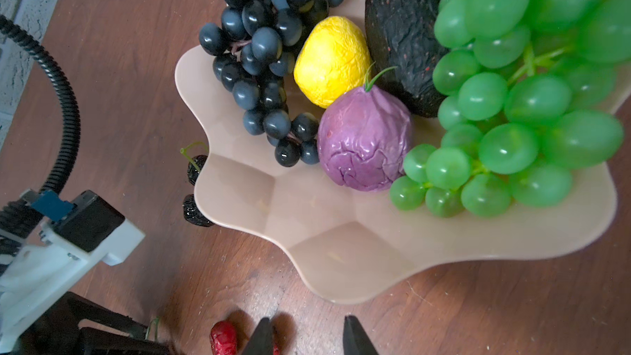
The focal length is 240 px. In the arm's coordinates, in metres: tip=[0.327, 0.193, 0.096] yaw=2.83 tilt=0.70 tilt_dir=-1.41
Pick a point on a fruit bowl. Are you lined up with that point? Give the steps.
Fruit bowl: at (355, 245)
Where the gripper would land if lowered straight down: (349, 283)
Gap right in the picture ≈ 0.014 m
Gap up in the picture ≈ 0.029 m
Picture right, in the arm's axes = (cos(yaw), sin(yaw)) = (cos(2.83), sin(2.83)) = (-0.952, 0.307)
Picture up, in the arm's axes = (-sin(yaw), cos(yaw)) = (-0.307, -0.952)
Move = gap right · picture right + gap up · picture up = 0.014 · (-0.952, 0.307) + 0.029 · (-0.307, -0.952) = (-0.022, -0.023) m
Goal = tip + move = (0.327, 0.193) + (-0.022, -0.023) = (0.305, 0.170) m
Length of the move = √((-0.022)² + (-0.023)²) = 0.032 m
Lined up (within 0.02 m)? 0.032 ≥ 0.02, so no
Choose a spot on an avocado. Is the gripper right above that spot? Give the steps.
Avocado: at (402, 12)
Where the gripper would land if lowered straight down: (349, 283)
Gap right in the picture ≈ 0.045 m
Gap up in the picture ≈ 0.145 m
Picture right, in the arm's axes = (cos(yaw), sin(yaw)) = (cos(2.83), sin(2.83)) = (-0.952, 0.307)
Picture up, in the arm's axes = (-sin(yaw), cos(yaw)) = (-0.307, -0.952)
Move = gap right · picture right + gap up · picture up = 0.045 · (-0.952, 0.307) + 0.145 · (-0.307, -0.952) = (-0.087, -0.124) m
Goal = tip + move = (0.327, 0.193) + (-0.087, -0.124) = (0.240, 0.069) m
Length of the move = √((-0.087)² + (-0.124)²) = 0.151 m
Lined up (within 0.02 m)? 0.151 ≥ 0.02, so no
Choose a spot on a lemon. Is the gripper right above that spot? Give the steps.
Lemon: at (332, 68)
Where the gripper would land if lowered straight down: (349, 283)
Gap right in the picture ≈ 0.003 m
Gap up in the picture ≈ 0.131 m
Picture right, in the arm's axes = (cos(yaw), sin(yaw)) = (cos(2.83), sin(2.83)) = (-0.952, 0.307)
Picture up, in the arm's axes = (-sin(yaw), cos(yaw)) = (-0.307, -0.952)
Move = gap right · picture right + gap up · picture up = 0.003 · (-0.952, 0.307) + 0.131 · (-0.307, -0.952) = (-0.043, -0.124) m
Goal = tip + move = (0.327, 0.193) + (-0.043, -0.124) = (0.284, 0.069) m
Length of the move = √((-0.043)² + (-0.124)²) = 0.131 m
Lined up (within 0.02 m)? 0.131 ≥ 0.02, so no
